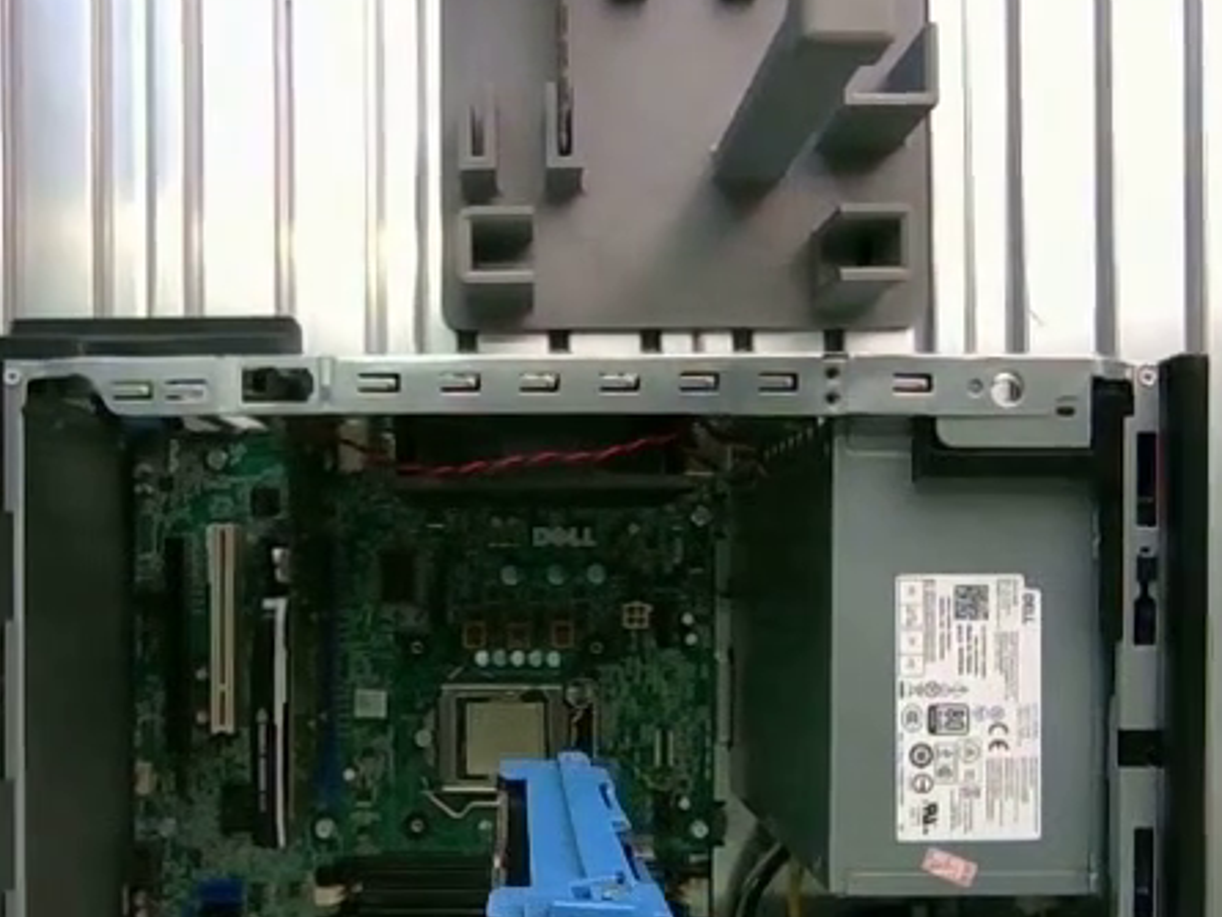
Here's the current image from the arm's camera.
**Question:** one word, left or right: which side of the motherboard located at [459, 627] is the white sticker on in the picture?
**Answer:** right

**Question:** Is the white sticker skinnier than 20 millimeters? (yes/no)
**Answer:** no

